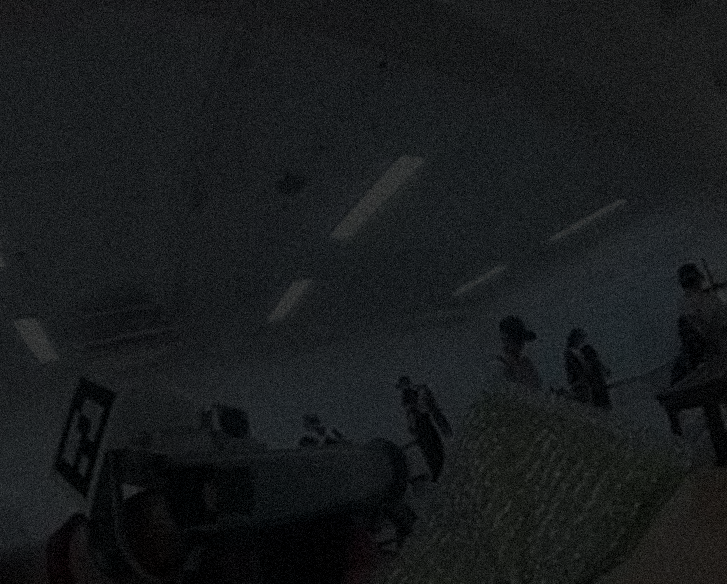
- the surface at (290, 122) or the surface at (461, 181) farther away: the surface at (461, 181)
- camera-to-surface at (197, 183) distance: 3.5m
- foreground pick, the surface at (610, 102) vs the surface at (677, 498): the surface at (677, 498)
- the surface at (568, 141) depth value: 4.5m
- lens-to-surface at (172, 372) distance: 5.6m
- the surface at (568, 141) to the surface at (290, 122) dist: 3.0m
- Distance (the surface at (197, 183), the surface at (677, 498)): 3.7m
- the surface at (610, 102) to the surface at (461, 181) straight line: 3.5m
